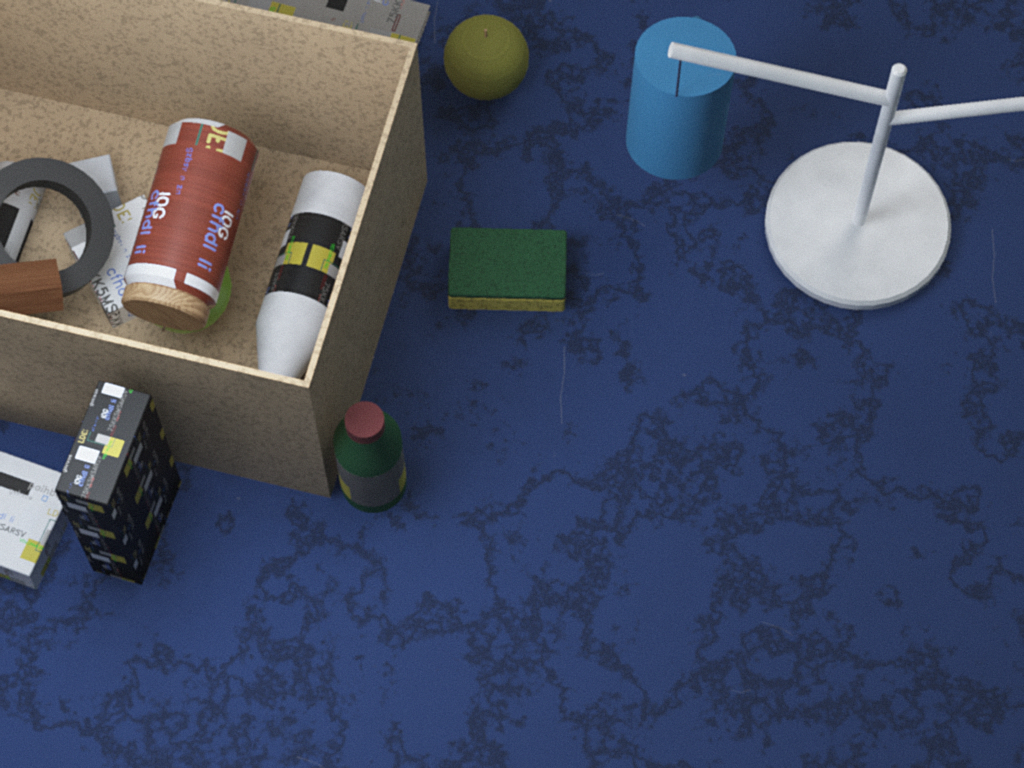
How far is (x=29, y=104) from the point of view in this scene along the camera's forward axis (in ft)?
6.940

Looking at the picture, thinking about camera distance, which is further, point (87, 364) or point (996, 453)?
point (996, 453)

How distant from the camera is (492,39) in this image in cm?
206.5

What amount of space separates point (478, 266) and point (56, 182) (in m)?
0.350

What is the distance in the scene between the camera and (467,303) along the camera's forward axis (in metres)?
2.025

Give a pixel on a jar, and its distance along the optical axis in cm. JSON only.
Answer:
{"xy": [189, 224], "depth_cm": 187.3}

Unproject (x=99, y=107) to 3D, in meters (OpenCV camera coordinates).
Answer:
(-0.356, -0.239, 2.107)

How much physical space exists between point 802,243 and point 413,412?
0.356 metres

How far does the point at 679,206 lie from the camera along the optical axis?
6.810 feet

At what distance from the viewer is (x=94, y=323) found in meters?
2.030

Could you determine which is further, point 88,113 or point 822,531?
point 88,113

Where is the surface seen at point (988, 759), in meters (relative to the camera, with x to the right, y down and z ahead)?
(0.367, 0.289, 1.879)

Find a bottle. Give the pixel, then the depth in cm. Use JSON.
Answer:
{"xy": [370, 458], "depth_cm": 187.4}

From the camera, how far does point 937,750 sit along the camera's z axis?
1882 mm

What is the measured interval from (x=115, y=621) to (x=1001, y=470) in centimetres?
72.1

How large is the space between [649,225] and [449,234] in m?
0.170

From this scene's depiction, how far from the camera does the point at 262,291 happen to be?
2.041 m

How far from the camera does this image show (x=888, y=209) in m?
2.058

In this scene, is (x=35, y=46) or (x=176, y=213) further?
(x=35, y=46)
